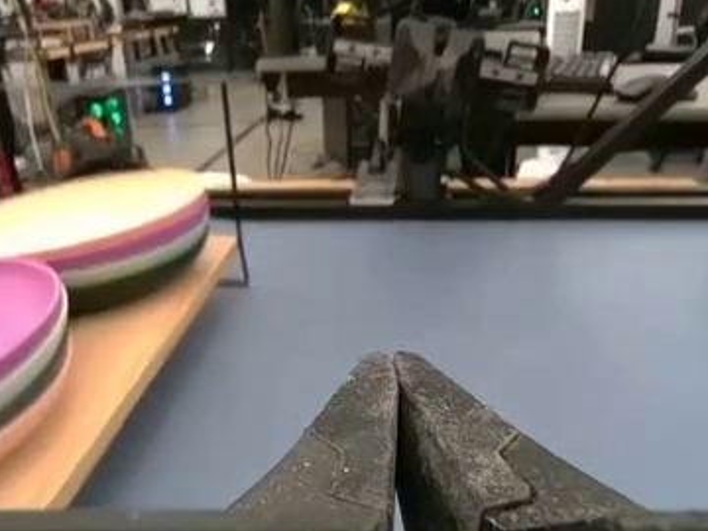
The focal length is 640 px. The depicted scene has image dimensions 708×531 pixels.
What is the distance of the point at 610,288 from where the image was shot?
1.754ft

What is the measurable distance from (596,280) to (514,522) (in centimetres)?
53.4

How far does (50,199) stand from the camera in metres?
0.494

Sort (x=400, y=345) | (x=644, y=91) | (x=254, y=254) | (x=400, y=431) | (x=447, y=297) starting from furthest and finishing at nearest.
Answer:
(x=644, y=91)
(x=254, y=254)
(x=447, y=297)
(x=400, y=345)
(x=400, y=431)

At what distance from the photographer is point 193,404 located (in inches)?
15.67

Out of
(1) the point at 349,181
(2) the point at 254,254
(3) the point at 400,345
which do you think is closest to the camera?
(3) the point at 400,345

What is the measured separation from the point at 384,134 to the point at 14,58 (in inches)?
126.56

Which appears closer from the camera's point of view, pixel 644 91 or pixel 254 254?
pixel 254 254

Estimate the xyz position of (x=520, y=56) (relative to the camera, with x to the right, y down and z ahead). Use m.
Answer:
(0.136, -0.172, 0.530)

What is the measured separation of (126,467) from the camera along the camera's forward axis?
0.344 metres

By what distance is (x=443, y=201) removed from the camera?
719 mm

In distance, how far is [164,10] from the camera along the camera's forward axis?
3813 millimetres

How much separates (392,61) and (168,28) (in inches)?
143.51

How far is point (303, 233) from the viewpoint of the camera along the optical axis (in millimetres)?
688

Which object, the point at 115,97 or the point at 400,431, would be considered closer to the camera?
the point at 400,431

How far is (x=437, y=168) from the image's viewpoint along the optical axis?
71.3 cm

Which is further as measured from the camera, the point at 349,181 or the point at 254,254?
the point at 349,181

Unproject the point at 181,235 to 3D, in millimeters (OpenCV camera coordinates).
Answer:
(-119, -21, 435)

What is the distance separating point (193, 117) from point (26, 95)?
889mm

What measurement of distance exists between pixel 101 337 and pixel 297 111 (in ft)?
2.606

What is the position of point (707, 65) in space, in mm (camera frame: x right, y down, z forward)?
(349, -197, 641)

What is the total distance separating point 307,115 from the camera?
1.184 meters

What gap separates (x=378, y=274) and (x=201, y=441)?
259 mm
